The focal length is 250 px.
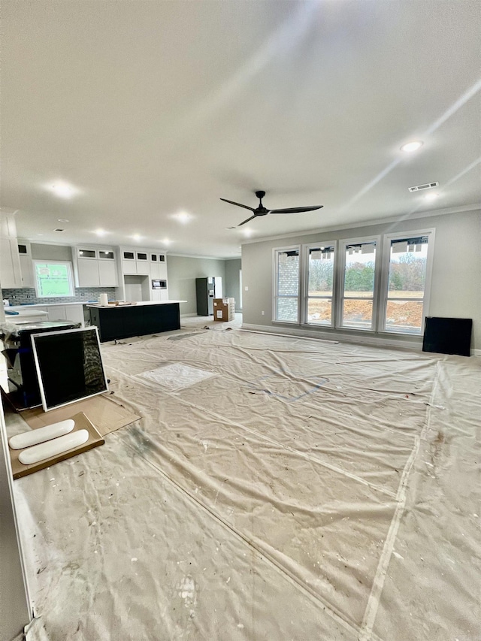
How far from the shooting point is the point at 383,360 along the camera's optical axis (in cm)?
419

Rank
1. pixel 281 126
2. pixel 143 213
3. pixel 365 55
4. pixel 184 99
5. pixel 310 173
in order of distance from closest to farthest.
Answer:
pixel 365 55 → pixel 184 99 → pixel 281 126 → pixel 310 173 → pixel 143 213

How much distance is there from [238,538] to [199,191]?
12.4ft

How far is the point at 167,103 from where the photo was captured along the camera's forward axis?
184 centimetres

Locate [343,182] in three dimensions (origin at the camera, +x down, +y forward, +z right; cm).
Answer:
(-184, 332, 137)

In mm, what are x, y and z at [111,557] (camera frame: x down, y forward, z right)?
(1121, 1182, -610)

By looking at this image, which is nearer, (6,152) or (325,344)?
(6,152)

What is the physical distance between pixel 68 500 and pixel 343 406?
7.90 feet

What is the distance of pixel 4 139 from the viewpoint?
7.23 ft

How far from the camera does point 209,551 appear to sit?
1.21 metres

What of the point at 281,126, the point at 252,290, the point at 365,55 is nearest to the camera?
the point at 365,55

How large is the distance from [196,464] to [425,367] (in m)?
3.82

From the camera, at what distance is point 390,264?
5.19 metres

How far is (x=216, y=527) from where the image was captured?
4.36 feet

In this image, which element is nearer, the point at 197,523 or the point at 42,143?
the point at 197,523

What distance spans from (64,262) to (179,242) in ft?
11.3

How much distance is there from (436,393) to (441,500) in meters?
1.83

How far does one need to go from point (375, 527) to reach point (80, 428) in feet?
7.47

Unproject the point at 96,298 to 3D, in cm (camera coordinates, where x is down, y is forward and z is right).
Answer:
(-70, 805, -464)

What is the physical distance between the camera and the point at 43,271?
7.00 meters

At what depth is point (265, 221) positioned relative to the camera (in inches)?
203

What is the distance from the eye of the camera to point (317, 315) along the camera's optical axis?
249 inches

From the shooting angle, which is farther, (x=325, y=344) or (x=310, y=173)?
(x=325, y=344)
